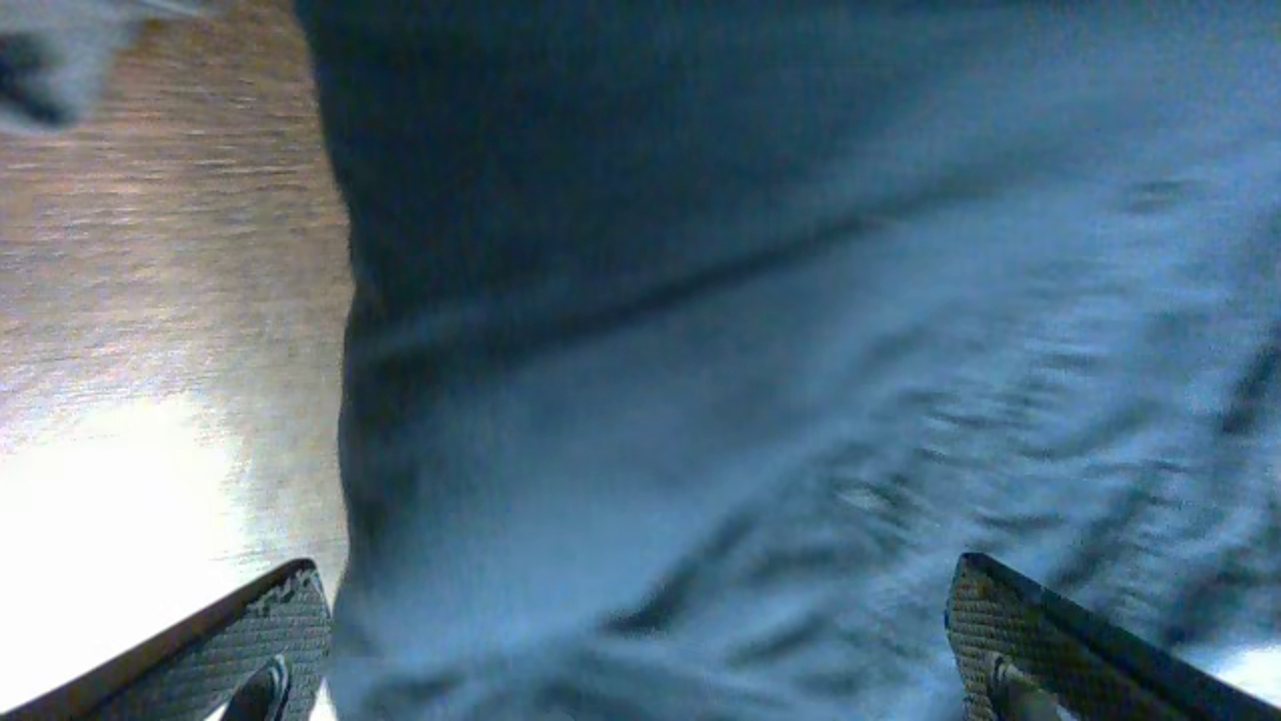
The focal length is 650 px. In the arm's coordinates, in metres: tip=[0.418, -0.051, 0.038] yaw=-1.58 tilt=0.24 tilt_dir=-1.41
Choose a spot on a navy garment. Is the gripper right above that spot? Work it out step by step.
Navy garment: pixel (815, 263)
Spot straight below the gripper: (599, 477)
Offset right in the picture ≈ 0.043 m
Offset up in the picture ≈ 0.037 m
Picture right, in the arm's axes = (cos(yaw), sin(yaw)) = (cos(-1.58), sin(-1.58)) = (-0.009, -1.000)
Picture up, in the arm's axes = (-sin(yaw), cos(yaw)) = (1.000, -0.009)
Move = offset right · picture right + offset up · picture up = 0.043 · (-0.009, -1.000) + 0.037 · (1.000, -0.009) = (0.037, -0.043) m
Goal = tip + move = (0.418, -0.051) + (0.037, -0.043) = (0.455, -0.094) m
Distance to move = √(0.037² + (-0.043)²) = 0.057 m
Lined up (within 0.02 m)? 0.057 ≥ 0.02, so no
